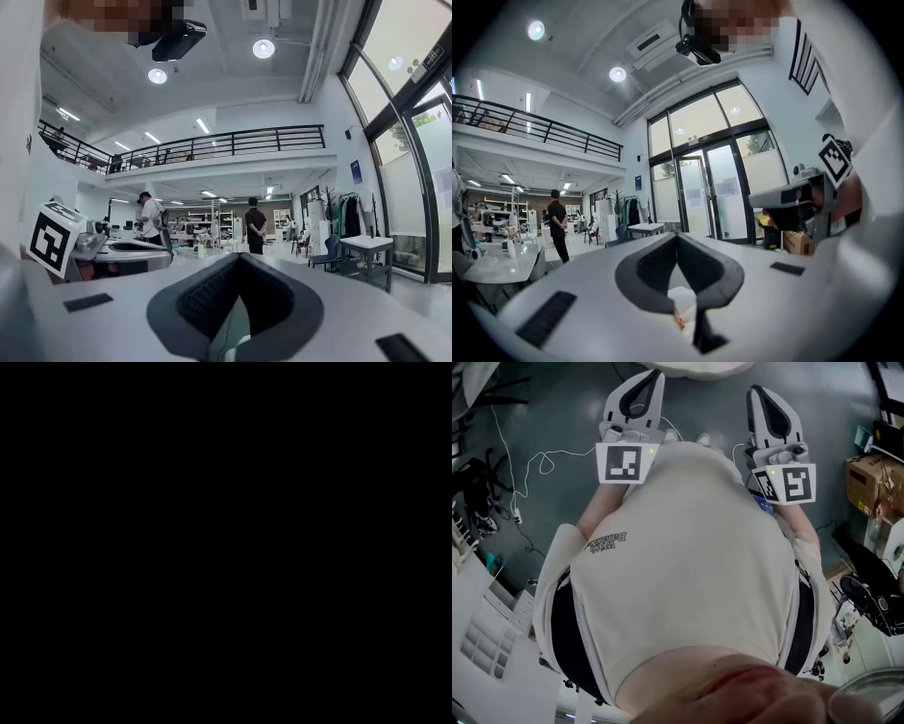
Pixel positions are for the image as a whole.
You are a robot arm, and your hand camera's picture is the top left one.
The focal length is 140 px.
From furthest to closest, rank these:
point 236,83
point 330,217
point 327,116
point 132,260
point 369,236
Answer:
point 236,83, point 327,116, point 330,217, point 369,236, point 132,260

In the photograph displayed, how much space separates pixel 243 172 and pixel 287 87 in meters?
3.418

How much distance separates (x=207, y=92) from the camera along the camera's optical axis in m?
4.660

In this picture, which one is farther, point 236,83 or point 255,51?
point 236,83

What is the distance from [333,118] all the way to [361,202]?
229.3cm

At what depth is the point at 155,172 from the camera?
4.239 m

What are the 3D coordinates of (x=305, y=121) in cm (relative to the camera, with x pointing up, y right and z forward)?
(183.2, 239.3, 386.6)

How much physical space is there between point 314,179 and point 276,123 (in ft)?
8.181

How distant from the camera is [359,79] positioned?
199.7cm

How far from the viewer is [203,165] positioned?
12.677ft

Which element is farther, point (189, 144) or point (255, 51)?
point (189, 144)

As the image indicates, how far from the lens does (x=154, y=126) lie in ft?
20.467

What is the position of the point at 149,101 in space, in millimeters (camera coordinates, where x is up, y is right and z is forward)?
(3118, -3087, 5105)

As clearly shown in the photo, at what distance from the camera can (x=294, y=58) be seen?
3340 mm

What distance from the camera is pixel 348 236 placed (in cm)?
203.5

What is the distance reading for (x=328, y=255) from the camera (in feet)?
6.657

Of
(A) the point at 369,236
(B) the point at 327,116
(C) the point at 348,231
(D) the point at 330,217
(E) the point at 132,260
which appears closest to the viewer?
(E) the point at 132,260

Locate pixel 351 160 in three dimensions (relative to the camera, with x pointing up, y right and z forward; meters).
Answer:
(0.451, 2.660, 2.432)

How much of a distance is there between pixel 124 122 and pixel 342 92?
24.952ft

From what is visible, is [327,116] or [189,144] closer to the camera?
[327,116]

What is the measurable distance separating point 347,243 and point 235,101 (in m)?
4.764

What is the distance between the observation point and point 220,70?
4210 mm

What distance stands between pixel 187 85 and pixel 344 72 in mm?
4962
